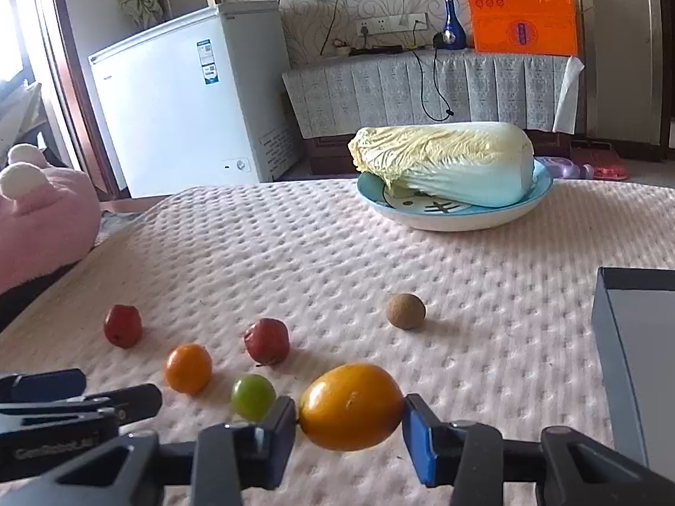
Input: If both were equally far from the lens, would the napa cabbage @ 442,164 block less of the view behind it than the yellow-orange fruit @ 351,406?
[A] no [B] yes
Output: [A] no
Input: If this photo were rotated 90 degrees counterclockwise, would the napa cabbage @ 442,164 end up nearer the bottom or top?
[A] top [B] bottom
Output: [A] top
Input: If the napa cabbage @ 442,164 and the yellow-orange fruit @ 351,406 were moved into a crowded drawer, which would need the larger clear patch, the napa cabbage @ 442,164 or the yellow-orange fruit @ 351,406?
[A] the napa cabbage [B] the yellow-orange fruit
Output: [A] the napa cabbage
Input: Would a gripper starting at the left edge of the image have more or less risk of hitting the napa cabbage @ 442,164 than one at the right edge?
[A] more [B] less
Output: [B] less
